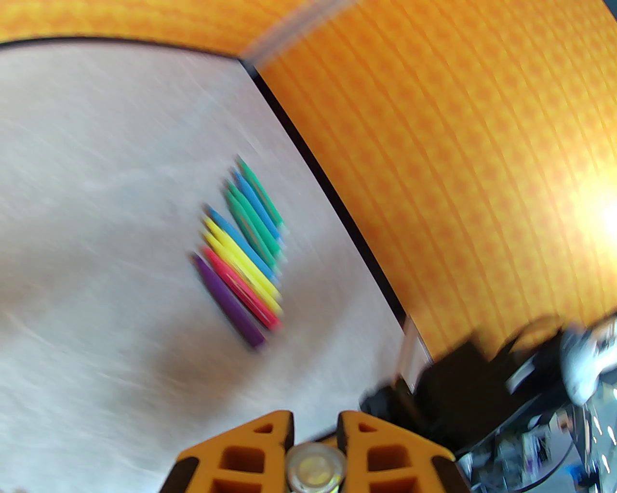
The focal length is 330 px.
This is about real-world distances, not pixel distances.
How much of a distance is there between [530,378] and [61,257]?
35.5 cm

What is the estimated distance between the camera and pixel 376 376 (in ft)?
1.691

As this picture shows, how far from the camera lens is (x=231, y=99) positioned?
0.506 meters

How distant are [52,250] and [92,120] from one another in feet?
0.521

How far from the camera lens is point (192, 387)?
0.256 m

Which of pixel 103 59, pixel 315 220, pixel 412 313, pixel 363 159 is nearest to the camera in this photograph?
pixel 103 59

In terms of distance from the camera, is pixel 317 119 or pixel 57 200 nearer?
pixel 57 200

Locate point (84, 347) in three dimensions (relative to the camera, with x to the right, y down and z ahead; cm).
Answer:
(-16.8, 6.7, 19.2)

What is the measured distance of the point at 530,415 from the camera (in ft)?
0.518

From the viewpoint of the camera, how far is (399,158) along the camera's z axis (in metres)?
0.640

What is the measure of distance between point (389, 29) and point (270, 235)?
52.3 cm

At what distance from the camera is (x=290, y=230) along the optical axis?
487mm

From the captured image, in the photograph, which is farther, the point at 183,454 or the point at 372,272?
the point at 372,272

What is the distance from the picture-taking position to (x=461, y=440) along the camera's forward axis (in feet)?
0.333

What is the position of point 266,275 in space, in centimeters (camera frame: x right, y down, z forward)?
(-4.7, 1.9, 37.9)

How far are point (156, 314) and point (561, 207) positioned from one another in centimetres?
75.3

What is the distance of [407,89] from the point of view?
577 mm
